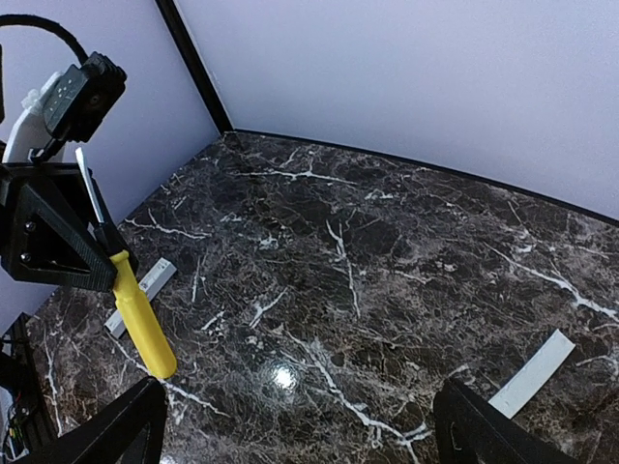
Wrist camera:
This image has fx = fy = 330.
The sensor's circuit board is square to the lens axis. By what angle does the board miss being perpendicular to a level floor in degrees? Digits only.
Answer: 44
